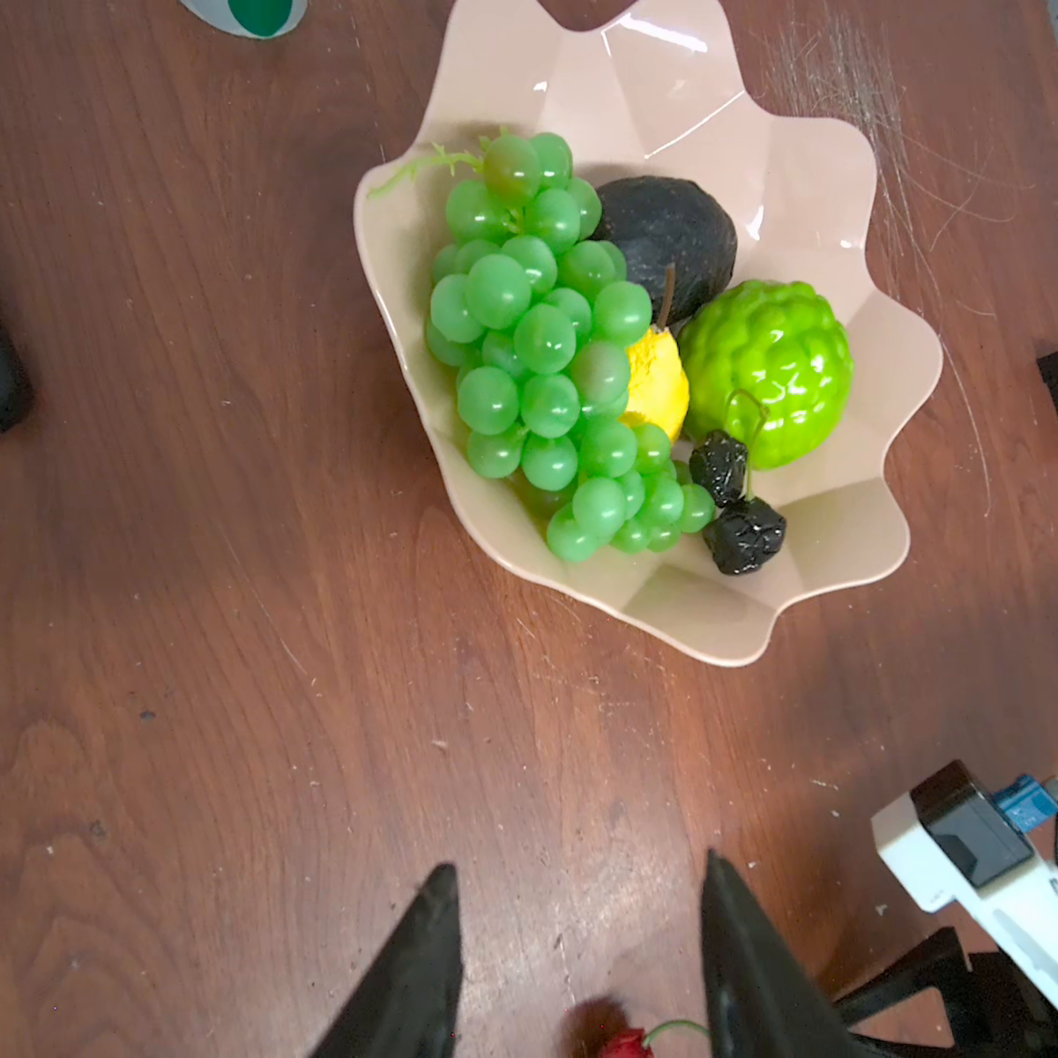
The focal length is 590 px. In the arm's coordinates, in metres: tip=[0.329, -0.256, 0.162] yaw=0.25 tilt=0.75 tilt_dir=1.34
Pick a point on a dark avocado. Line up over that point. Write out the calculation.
Dark avocado: pixel (666, 222)
Where the gripper would land: (426, 755)
Gap right in the image ≈ 0.073 m
Gap up in the image ≈ 0.193 m
Image right, in the arm's axes = (cos(yaw), sin(yaw)) = (cos(0.25), sin(0.25)) = (0.969, 0.247)
Image up, in the arm's axes = (-sin(yaw), cos(yaw)) = (-0.247, 0.969)
Move = gap right × image right + gap up × image up = 0.073 × (0.969, 0.247) + 0.193 × (-0.247, 0.969) = (0.023, 0.205) m
New position = tip + move = (0.329, -0.256) + (0.023, 0.205) = (0.352, -0.051) m
Length of the move = √(0.023² + 0.205²) = 0.206 m
Lined up already (within 0.02 m)? 0.206 ≥ 0.02, so no
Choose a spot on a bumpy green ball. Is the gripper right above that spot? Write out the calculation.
Bumpy green ball: pixel (767, 339)
Where the gripper would land: (426, 755)
Gap right in the image ≈ 0.109 m
Gap up in the image ≈ 0.148 m
Image right, in the arm's axes = (cos(yaw), sin(yaw)) = (cos(0.25), sin(0.25)) = (0.969, 0.247)
Image up, in the arm's axes = (-sin(yaw), cos(yaw)) = (-0.247, 0.969)
Move = gap right × image right + gap up × image up = 0.109 × (0.969, 0.247) + 0.148 × (-0.247, 0.969) = (0.069, 0.170) m
New position = tip + move = (0.329, -0.256) + (0.069, 0.170) = (0.398, -0.086) m
Length of the move = √(0.069² + 0.170²) = 0.183 m
Lined up (within 0.02 m)? 0.183 ≥ 0.02, so no
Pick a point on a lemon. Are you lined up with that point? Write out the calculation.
Lemon: pixel (655, 361)
Where the gripper would land: (426, 755)
Gap right in the image ≈ 0.066 m
Gap up in the image ≈ 0.136 m
Image right, in the arm's axes = (cos(yaw), sin(yaw)) = (cos(0.25), sin(0.25)) = (0.969, 0.247)
Image up, in the arm's axes = (-sin(yaw), cos(yaw)) = (-0.247, 0.969)
Move = gap right × image right + gap up × image up = 0.066 × (0.969, 0.247) + 0.136 × (-0.247, 0.969) = (0.030, 0.148) m
New position = tip + move = (0.329, -0.256) + (0.030, 0.148) = (0.359, -0.108) m
Length of the move = √(0.030² + 0.148²) = 0.151 m
Lined up (within 0.02 m)? 0.151 ≥ 0.02, so no
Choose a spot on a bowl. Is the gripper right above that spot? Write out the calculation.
Bowl: pixel (637, 90)
Where the gripper would land: (426, 755)
Gap right in the image ≈ 0.069 m
Gap up in the image ≈ 0.264 m
Image right, in the arm's axes = (cos(yaw), sin(yaw)) = (cos(0.25), sin(0.25)) = (0.969, 0.247)
Image up, in the arm's axes = (-sin(yaw), cos(yaw)) = (-0.247, 0.969)
Move = gap right × image right + gap up × image up = 0.069 × (0.969, 0.247) + 0.264 × (-0.247, 0.969) = (0.002, 0.273) m
New position = tip + move = (0.329, -0.256) + (0.002, 0.273) = (0.331, 0.017) m
Length of the move = √(0.002² + 0.273²) = 0.273 m
Lined up (within 0.02 m)? 0.273 ≥ 0.02, so no
